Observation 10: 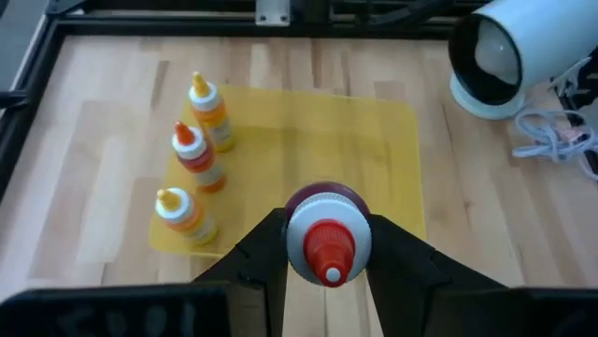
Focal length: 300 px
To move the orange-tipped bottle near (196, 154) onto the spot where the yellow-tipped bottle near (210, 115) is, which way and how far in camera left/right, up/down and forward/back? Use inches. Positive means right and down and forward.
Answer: (0.2, -1.6, 1.2)
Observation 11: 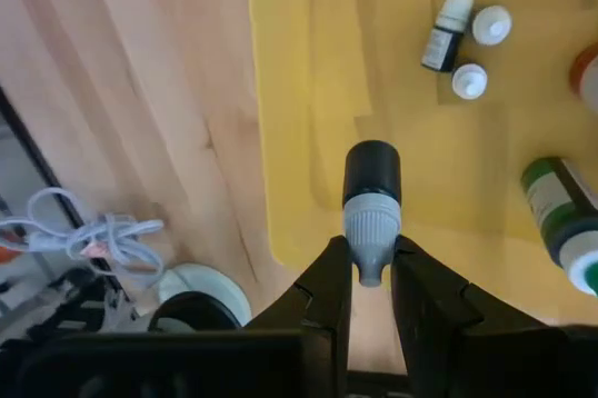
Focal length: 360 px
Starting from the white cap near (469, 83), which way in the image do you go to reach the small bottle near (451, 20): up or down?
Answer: up
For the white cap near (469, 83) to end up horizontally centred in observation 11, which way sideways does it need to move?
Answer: left
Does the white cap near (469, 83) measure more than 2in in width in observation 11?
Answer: no
